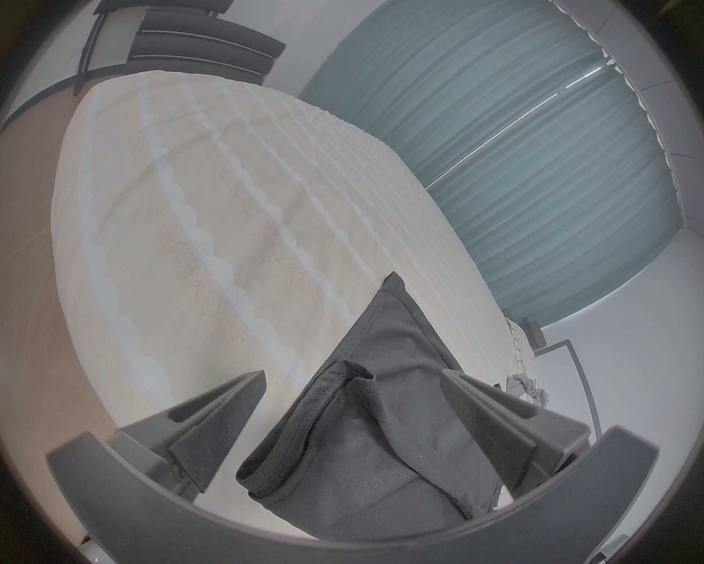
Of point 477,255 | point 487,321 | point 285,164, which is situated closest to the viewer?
point 285,164

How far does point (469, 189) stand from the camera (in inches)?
50.77

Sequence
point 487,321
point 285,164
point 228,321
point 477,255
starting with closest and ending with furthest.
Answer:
point 228,321, point 285,164, point 487,321, point 477,255

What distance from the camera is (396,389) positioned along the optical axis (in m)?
0.179

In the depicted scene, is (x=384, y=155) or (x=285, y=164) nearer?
(x=285, y=164)

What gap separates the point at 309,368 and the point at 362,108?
6.888 ft

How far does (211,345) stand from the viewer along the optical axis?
0.102m

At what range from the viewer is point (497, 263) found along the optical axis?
4.589 feet

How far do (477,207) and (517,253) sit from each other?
1.700ft

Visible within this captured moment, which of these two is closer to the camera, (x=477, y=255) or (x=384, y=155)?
(x=384, y=155)

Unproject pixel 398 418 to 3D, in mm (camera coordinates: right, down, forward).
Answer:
(46, 134, 161)

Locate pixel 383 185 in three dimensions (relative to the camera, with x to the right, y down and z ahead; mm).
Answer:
(91, -272, 499)

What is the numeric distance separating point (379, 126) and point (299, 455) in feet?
6.619

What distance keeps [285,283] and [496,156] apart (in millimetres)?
1779

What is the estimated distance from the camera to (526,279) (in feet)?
4.327

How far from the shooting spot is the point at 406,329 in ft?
0.776

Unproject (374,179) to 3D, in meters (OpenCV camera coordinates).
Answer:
(0.065, -0.281, 0.480)

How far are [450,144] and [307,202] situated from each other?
164.0cm

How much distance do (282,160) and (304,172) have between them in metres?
0.038

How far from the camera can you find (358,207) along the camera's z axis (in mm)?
321

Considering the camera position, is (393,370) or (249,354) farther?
(393,370)

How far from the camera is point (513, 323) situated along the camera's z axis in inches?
47.73

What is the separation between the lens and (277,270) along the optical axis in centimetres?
16.0
